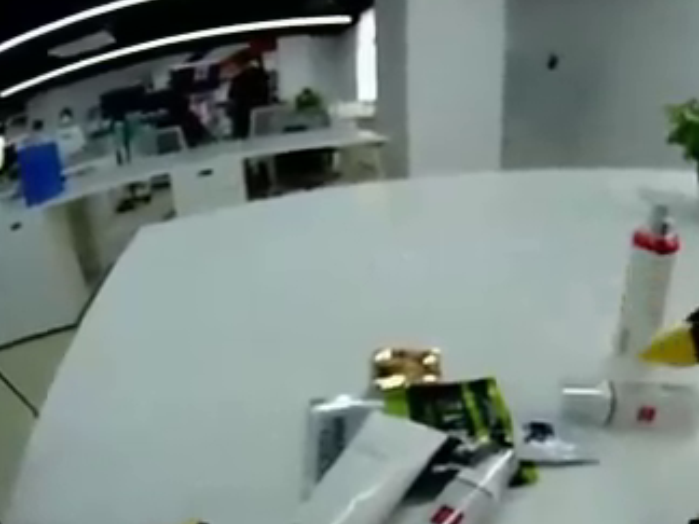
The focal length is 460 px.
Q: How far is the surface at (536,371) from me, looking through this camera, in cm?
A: 37.5 cm, roughly.
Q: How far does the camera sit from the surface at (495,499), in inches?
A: Roughly 9.1 in from the viewpoint.
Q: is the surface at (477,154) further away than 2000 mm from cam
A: Yes
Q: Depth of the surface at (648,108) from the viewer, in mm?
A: It's 2272 mm away.
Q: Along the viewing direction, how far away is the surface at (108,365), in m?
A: About 0.469 m from the camera.
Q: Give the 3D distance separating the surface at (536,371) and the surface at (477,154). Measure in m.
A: It's about 2.824 m.
